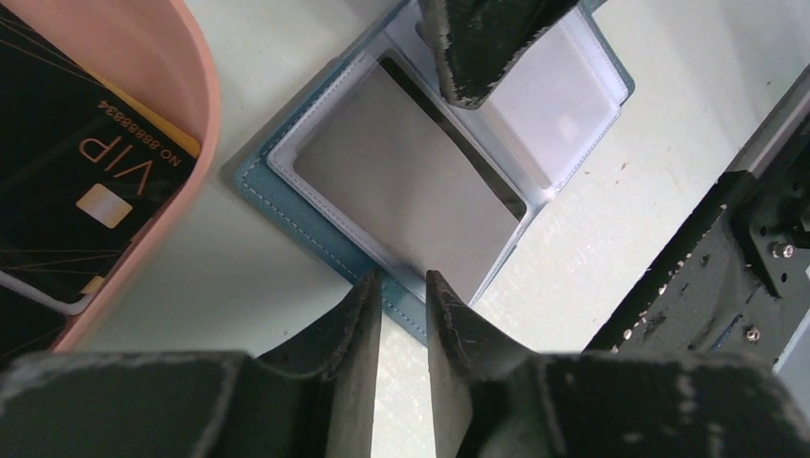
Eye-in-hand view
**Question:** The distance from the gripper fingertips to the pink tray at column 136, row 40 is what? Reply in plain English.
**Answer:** Right now, the pink tray is 109mm from the gripper tips.

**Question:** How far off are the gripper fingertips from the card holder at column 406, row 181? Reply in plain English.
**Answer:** Distance from the fingertips to the card holder at column 406, row 181: 37mm.

